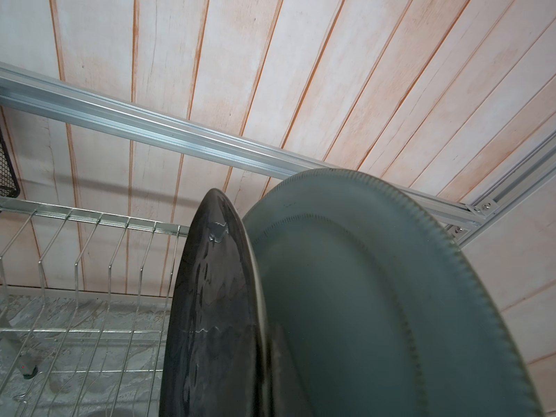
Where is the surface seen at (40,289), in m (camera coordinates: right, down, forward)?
(-0.450, 0.143, 0.409)

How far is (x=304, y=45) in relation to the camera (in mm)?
281

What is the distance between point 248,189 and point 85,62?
0.841 ft

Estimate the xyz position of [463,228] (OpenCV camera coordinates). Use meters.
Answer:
(0.361, 0.036, 0.485)

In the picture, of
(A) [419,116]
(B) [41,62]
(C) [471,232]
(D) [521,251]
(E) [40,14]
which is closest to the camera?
(E) [40,14]

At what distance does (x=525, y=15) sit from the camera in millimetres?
303

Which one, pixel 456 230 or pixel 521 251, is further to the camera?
pixel 456 230

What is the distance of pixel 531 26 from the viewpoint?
311mm

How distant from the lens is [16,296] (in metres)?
0.390

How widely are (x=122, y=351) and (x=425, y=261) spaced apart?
510 mm

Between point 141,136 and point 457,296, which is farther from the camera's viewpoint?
point 141,136

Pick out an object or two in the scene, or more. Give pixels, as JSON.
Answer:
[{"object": "grey-teal plate", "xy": [360, 307]}, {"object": "black plate", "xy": [211, 307]}]

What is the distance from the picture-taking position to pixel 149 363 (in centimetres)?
40.8

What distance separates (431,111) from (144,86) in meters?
0.401

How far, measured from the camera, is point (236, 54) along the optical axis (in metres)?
0.272

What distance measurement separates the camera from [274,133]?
1.117 feet

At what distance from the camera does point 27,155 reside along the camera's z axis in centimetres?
29.0

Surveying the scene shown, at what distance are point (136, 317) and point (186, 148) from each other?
36.6 centimetres
